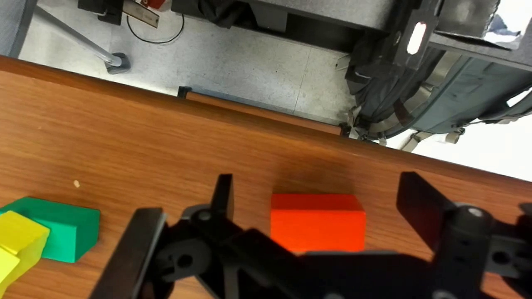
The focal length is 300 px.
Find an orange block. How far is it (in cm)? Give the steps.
Location: (316, 221)
Endpoints: (270, 223), (365, 223)
Size in pixels = 365 − 270 = 95 px
Physical size ≈ 6.3 cm
Distance from the camera = focal length × physical size ÷ size in pixels = 300 × 6.3 ÷ 95 = 19.9 cm
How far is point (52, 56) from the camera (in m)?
1.019
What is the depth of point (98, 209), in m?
0.239
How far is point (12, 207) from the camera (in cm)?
21.8
